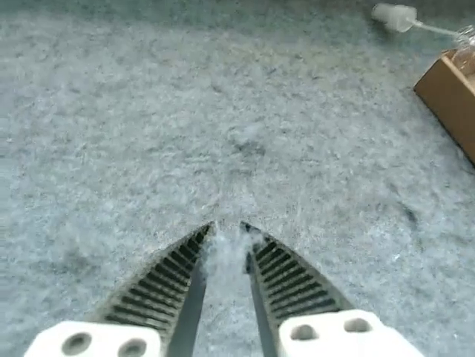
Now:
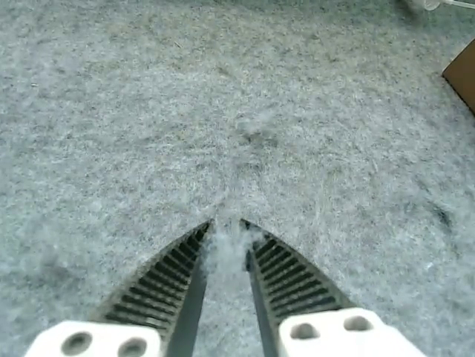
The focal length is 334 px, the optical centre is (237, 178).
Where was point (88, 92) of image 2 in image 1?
[100, 109]
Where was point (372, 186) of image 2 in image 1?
[348, 188]
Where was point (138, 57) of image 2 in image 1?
[142, 77]
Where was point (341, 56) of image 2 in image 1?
[322, 73]
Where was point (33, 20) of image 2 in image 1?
[49, 46]
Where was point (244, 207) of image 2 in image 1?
[236, 207]
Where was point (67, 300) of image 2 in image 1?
[86, 283]
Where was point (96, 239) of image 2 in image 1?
[109, 234]
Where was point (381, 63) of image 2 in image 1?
[358, 79]
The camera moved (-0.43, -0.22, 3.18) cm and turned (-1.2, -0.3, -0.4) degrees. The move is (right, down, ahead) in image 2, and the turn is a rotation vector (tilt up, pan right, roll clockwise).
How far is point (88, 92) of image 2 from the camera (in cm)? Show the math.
In image 1: (100, 109)
Lens distortion: small
Corrected for the turn = (100, 109) rotated by (1.2, 0.3, 0.4) degrees = (102, 101)
Shift in x = 102 − 88 = 14 px
Pixels from centre = 102 − 237 = -135 px
Depth = (focal length × move right − pixels from centre × move ahead) ÷ shift = (334 × (-0.43) − (-135) × 3.18) ÷ 14 = (-143.62 − (-429.3)) ÷ 14 = 285.68 ÷ 14 = 20.4 cm
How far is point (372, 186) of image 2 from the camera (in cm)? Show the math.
In image 1: (348, 188)
Lens distortion: small
Corrected for the turn = (348, 188) rotated by (1.2, 0.3, 0.4) degrees = (350, 182)
Shift in x = 350 − 372 = -22 px
Pixels from centre = 350 − 237 = 113 px
Depth = (focal length × move right − pixels from centre × move ahead) ÷ shift = (334 × (-0.43) − 113 × 3.18) ÷ (-22) = (-143.62 − 359.34) ÷ (-22) = -502.96 ÷ (-22) = 22.9 cm
